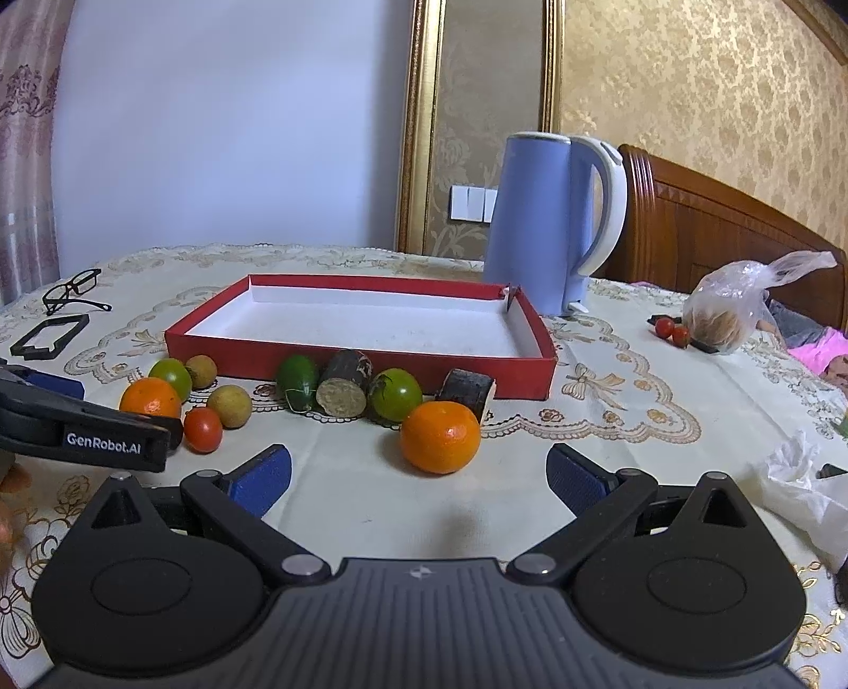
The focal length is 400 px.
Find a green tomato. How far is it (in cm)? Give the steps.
Pixel: (392, 393)
Edges: (375, 412), (412, 376)
Apparent size = √((412 - 375)² + (412 - 376)²) = 52 px
True size ≈ 3.2 cm
Distance from the camera = focal length × true size / apparent size = 400 × 3.2 / 52 = 24.6 cm
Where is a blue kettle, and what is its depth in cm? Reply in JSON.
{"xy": [543, 249], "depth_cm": 45.4}
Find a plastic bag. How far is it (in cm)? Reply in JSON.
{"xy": [722, 312], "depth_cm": 37.5}
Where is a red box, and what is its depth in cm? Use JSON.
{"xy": [428, 328], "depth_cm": 40.2}
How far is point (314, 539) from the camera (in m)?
0.164
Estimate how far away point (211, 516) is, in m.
0.068
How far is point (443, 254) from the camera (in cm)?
101.9
